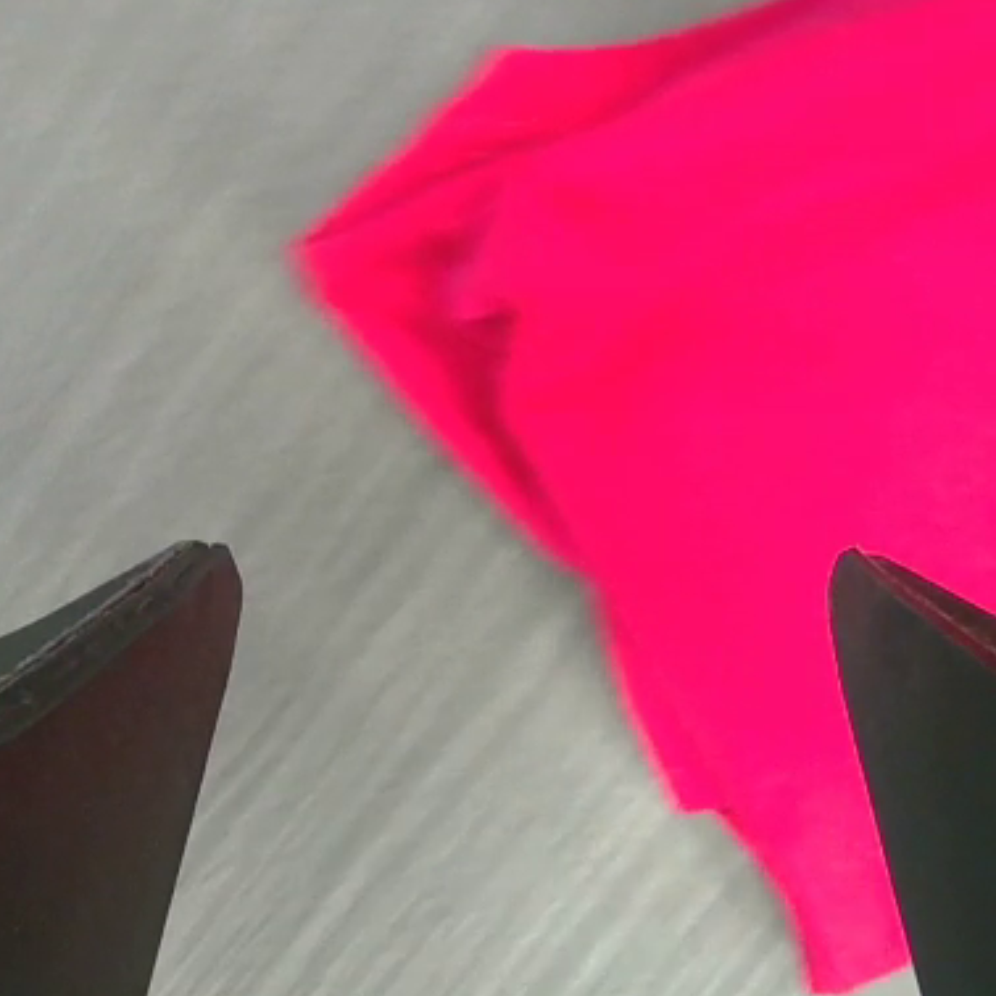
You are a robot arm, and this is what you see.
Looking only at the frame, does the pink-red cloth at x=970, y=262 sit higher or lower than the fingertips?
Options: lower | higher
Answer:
higher
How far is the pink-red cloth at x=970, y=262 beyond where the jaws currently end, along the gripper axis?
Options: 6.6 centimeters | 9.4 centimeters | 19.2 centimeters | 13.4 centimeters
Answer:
9.4 centimeters
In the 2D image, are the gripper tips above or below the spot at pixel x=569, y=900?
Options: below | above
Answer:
above
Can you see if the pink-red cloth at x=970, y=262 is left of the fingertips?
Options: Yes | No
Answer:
No
